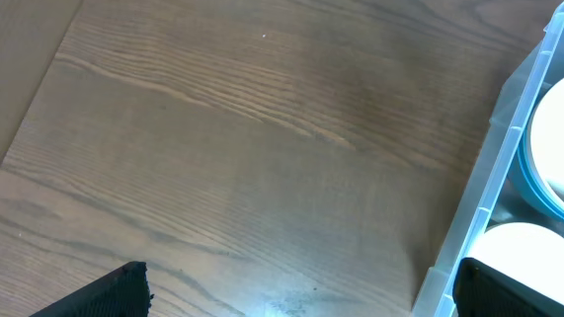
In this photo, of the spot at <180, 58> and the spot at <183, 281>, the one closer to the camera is the spot at <183, 281>.
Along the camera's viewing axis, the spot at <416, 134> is 42.2 cm out.
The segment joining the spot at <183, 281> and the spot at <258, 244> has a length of 11.3 cm.
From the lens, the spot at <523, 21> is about 43.2 cm away.
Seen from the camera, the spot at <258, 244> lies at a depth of 42.5 cm.
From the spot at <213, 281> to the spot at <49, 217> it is 27.0 cm.
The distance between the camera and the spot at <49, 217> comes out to 48.2 cm.
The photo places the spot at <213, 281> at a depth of 42.4 cm.
